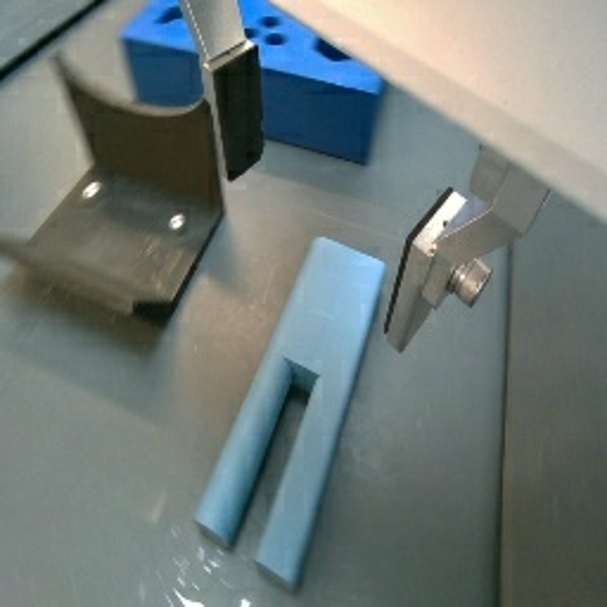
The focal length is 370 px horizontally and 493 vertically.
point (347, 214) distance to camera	288 millimetres
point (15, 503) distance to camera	187 millimetres
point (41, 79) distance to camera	380 millimetres
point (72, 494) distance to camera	190 millimetres
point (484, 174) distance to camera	91 millimetres
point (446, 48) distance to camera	67 millimetres
